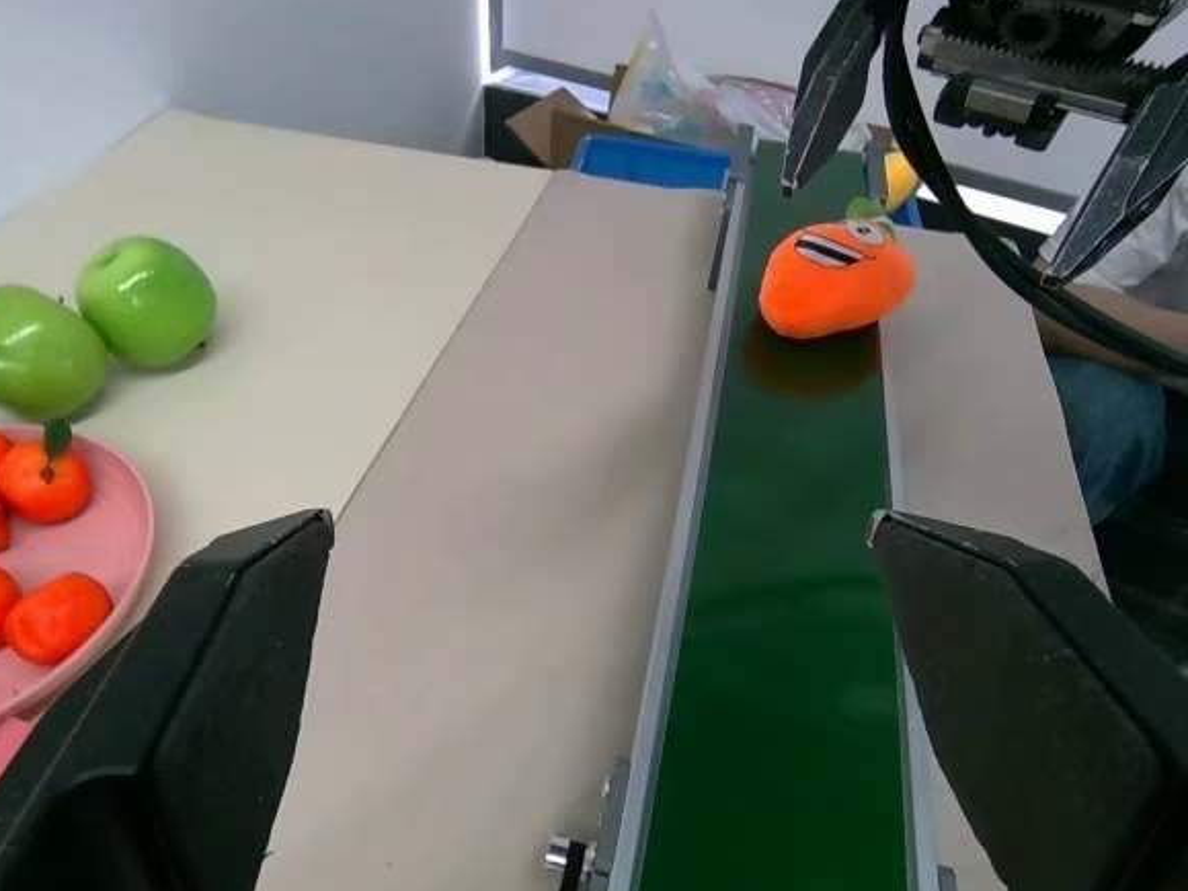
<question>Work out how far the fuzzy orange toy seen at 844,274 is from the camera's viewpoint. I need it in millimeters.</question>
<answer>around 409 mm</answer>
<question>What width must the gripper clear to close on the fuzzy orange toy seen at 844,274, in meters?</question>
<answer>around 0.059 m</answer>
